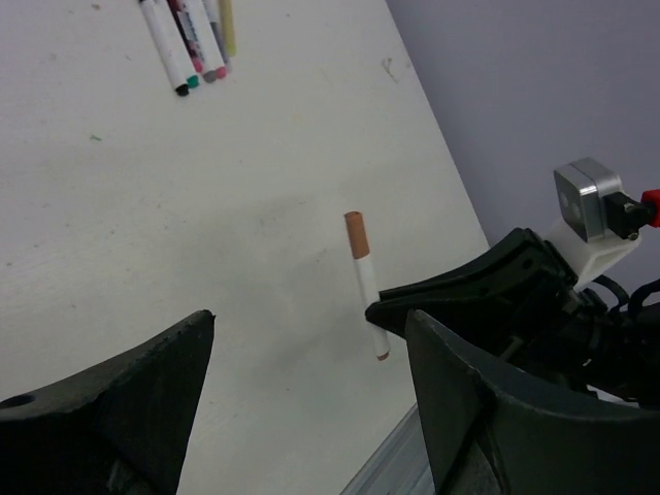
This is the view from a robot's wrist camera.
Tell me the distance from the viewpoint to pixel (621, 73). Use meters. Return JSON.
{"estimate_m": 0.60}

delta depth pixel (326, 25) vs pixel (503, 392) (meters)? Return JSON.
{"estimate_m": 0.49}

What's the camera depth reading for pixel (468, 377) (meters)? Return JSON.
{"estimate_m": 0.09}

